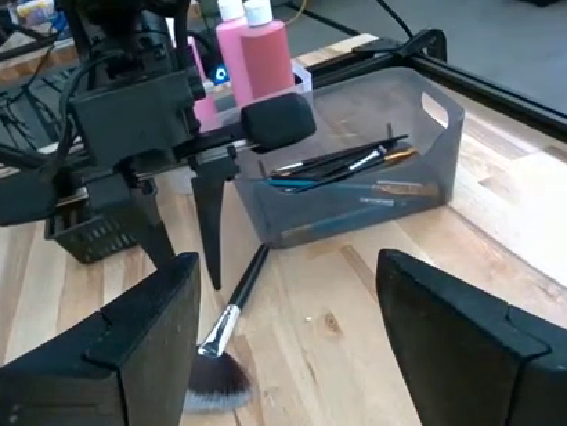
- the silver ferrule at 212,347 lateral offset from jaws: Left by 4 centimeters.
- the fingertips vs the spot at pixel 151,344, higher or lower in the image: Higher.
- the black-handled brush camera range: 30 centimeters.
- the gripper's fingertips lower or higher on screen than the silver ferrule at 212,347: Higher.
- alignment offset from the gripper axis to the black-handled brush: Left by 4 centimeters, then down by 17 centimeters.
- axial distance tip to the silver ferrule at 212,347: 17 centimeters.
